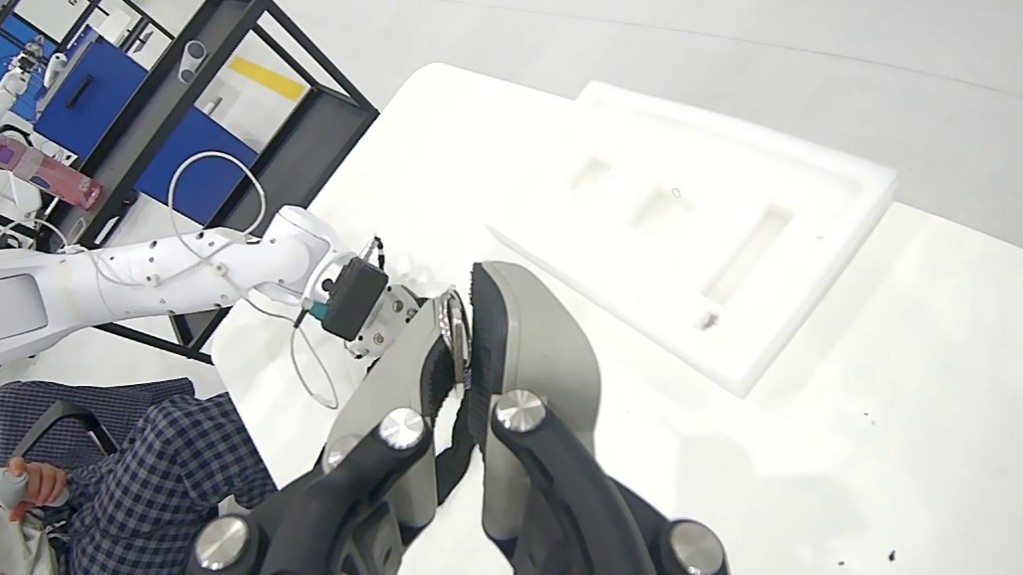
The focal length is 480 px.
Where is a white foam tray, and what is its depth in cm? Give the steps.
Location: (711, 230)
Opposite edges: (619, 317), (746, 122)
Size in pixels = sqrt((746 - 619)**2 + (317 - 122)**2) = 233 px
Real size ~ 21.0 cm
Depth = focal length * real size / size in pixels = 480 * 21.0 / 233 = 43.3 cm
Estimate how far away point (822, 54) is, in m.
1.047
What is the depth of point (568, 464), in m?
0.077
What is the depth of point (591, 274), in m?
0.440
